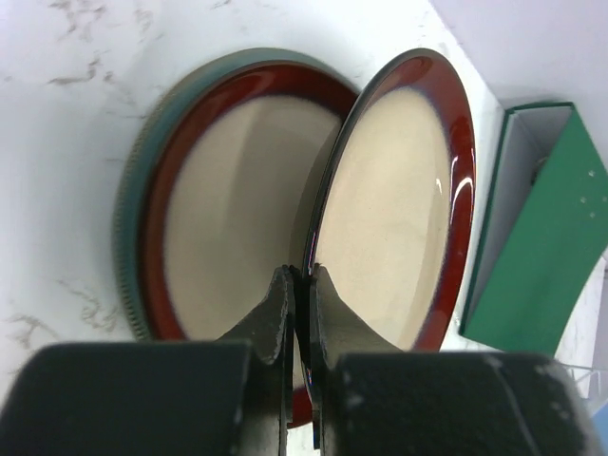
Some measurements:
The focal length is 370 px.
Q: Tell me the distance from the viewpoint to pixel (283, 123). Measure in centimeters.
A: 21.0
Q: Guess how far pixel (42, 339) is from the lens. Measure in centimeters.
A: 16.2
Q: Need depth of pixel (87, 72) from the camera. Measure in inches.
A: 6.7
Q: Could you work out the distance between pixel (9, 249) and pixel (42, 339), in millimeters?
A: 42
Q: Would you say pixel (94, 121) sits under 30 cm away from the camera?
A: yes
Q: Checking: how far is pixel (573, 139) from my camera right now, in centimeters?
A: 41.7
